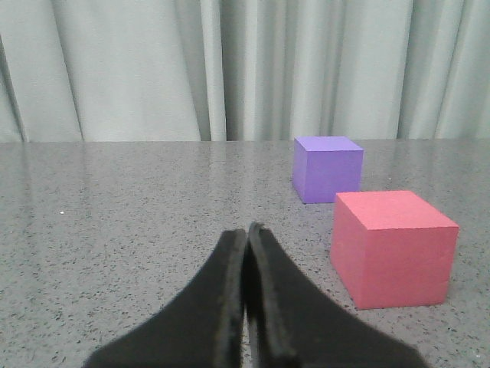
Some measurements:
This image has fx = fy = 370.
The real width of the purple cube at (327, 166) is roughly 7.7 centimetres.
To grasp the pinkish-red block at (393, 243), the gripper must open about 8.5 centimetres.
The purple cube at (327, 166) is at a depth of 39.2 centimetres.
